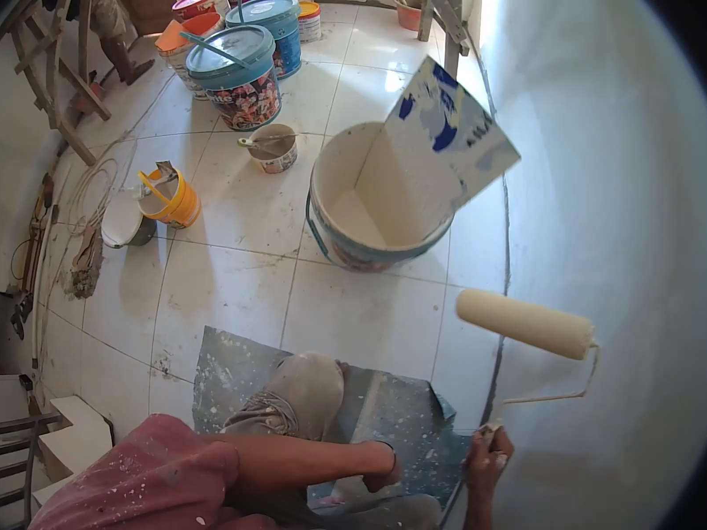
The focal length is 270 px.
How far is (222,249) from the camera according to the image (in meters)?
0.871

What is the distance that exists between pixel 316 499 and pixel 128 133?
2026 mm

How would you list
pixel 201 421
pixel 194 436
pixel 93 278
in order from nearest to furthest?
1. pixel 194 436
2. pixel 201 421
3. pixel 93 278

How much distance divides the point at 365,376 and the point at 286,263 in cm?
45.0

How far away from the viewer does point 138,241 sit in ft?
2.759

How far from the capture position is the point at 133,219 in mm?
719

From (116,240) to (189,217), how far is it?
12.39 inches

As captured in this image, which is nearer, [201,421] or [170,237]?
[201,421]

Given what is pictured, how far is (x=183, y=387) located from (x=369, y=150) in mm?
996

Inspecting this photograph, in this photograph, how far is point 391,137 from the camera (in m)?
0.570

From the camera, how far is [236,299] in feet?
2.788

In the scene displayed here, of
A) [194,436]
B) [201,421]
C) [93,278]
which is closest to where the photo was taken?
[194,436]

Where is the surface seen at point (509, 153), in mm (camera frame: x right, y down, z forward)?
(257, -181, 361)

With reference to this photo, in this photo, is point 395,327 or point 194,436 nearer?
point 194,436

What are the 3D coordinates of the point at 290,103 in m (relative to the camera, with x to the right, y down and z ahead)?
(-0.265, -0.725, 1.038)

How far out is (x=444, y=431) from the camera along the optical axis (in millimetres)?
800

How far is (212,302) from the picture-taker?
2.754 ft

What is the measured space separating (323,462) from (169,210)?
0.847 metres

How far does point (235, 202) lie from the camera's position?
0.908 metres

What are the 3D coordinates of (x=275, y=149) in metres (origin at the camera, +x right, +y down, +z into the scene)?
(-0.283, -0.433, 0.914)

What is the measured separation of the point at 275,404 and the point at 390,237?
22.24 inches

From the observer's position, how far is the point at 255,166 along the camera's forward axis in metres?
0.932
